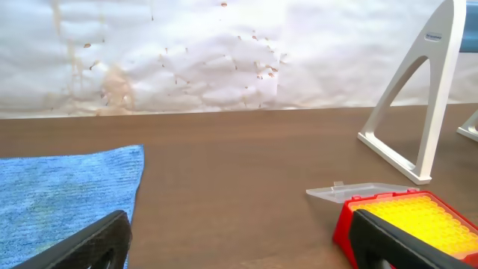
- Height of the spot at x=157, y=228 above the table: 0.00m.
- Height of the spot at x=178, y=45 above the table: 0.16m.
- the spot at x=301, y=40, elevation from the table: 0.18m.
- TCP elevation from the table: 0.18m.
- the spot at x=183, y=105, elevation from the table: 0.02m.
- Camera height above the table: 0.25m.
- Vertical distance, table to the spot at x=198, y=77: 0.09m.
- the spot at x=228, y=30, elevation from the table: 0.19m.
